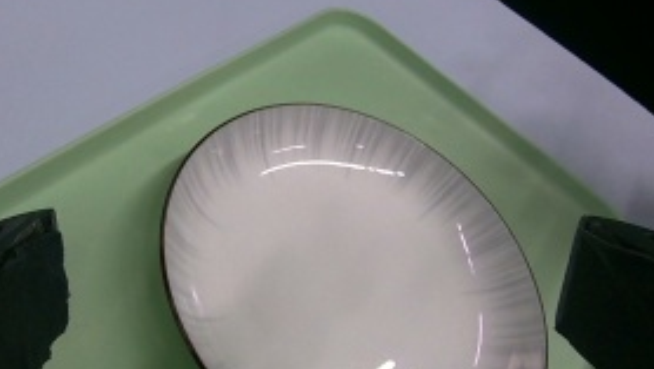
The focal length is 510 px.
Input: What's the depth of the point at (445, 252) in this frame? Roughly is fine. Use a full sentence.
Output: The estimated depth of the point at (445, 252) from the camera is 28 cm.
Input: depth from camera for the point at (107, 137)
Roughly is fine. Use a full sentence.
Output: Measured from the camera, the point at (107, 137) is 23 cm away.
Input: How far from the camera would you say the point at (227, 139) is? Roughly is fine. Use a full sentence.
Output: The estimated depth of the point at (227, 139) from the camera is 24 cm.
